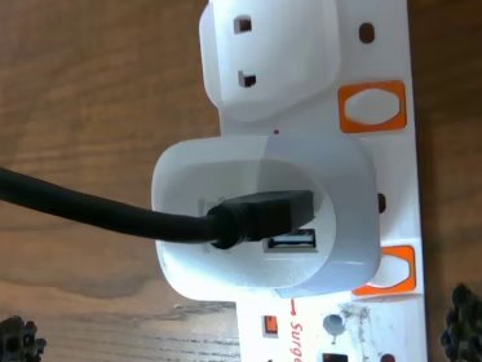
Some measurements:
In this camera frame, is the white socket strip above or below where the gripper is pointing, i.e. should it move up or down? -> Should be up.
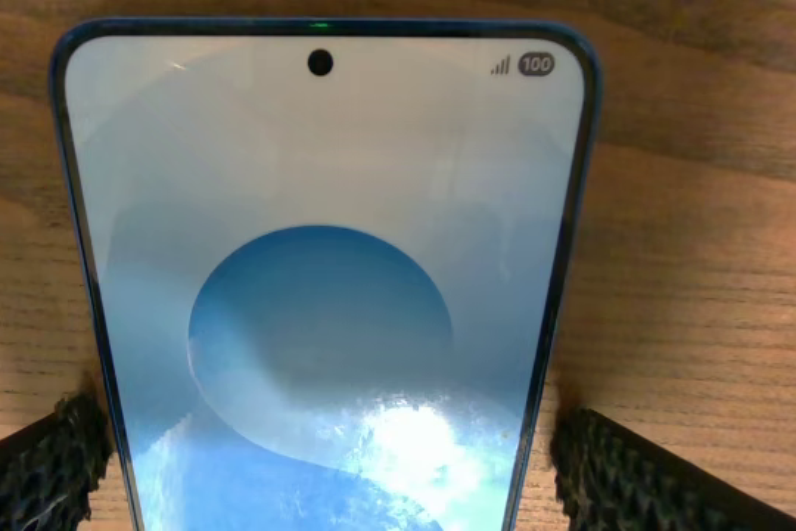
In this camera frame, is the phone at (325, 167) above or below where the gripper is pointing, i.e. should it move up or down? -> Should be up.
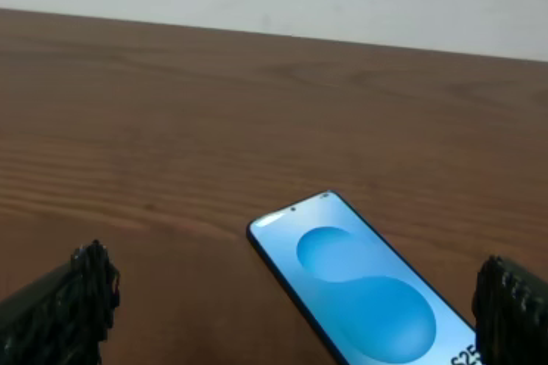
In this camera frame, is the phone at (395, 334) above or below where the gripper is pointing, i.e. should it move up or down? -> Should be down.
